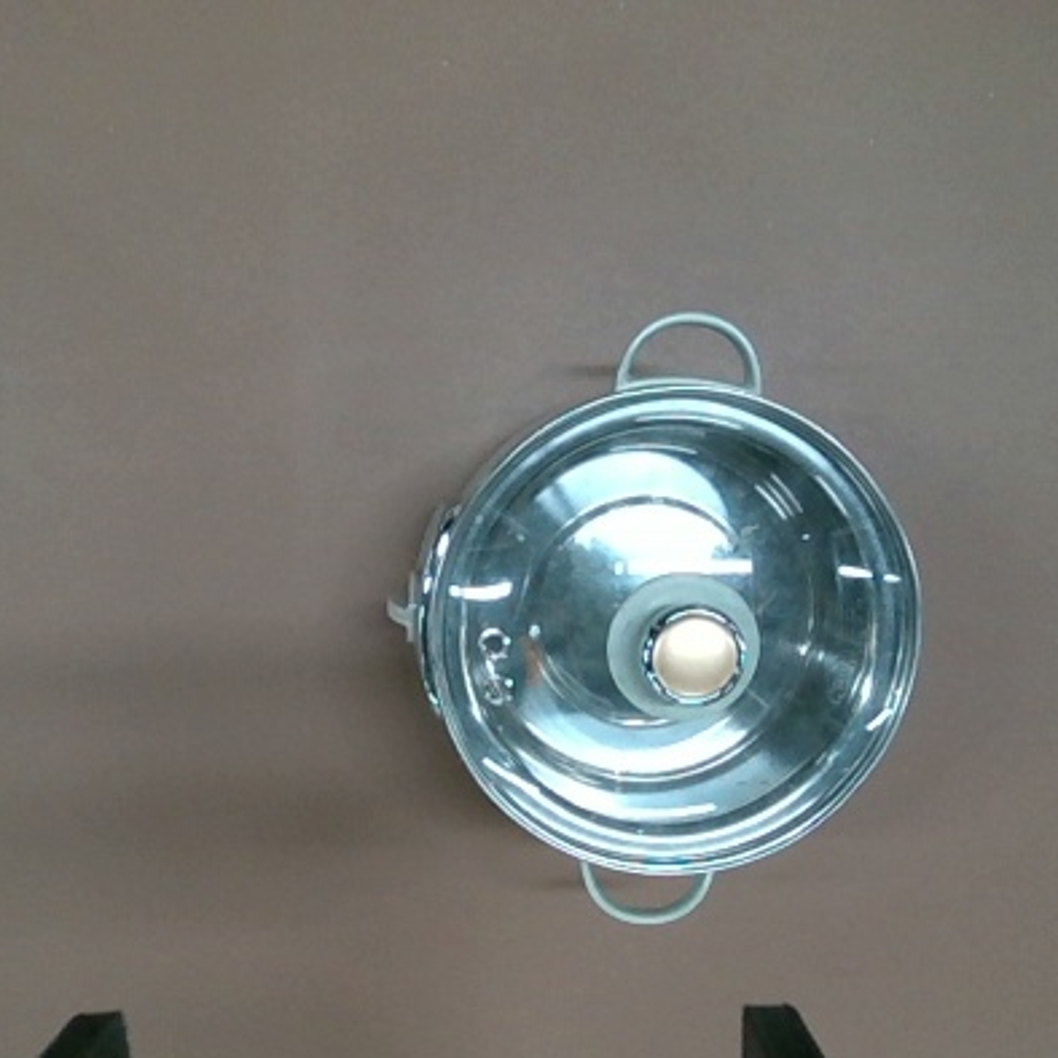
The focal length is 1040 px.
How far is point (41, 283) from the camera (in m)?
0.603
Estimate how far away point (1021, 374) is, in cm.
61.8
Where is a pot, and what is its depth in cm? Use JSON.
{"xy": [656, 616], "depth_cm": 46.9}
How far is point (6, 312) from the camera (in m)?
0.605
